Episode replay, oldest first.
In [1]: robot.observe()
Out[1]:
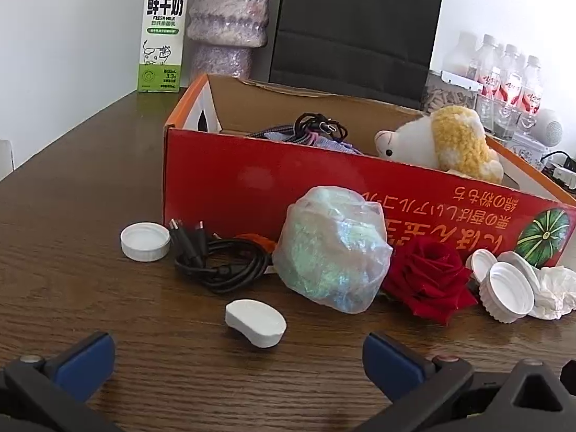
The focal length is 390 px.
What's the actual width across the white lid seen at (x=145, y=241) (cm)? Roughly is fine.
Approx. 3 cm
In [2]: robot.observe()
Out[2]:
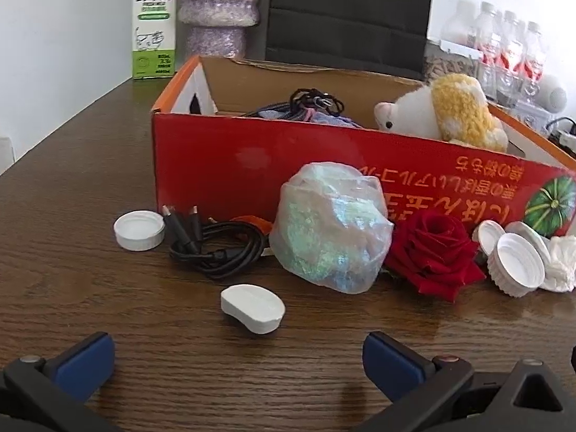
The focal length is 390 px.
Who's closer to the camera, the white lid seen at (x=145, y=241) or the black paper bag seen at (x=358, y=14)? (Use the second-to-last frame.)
The white lid
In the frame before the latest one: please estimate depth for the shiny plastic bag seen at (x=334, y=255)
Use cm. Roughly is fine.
Approx. 18 cm
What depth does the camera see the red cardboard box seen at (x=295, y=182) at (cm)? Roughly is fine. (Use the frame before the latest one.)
Approx. 22 cm
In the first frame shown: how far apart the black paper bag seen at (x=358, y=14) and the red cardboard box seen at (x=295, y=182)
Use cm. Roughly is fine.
Approx. 46 cm
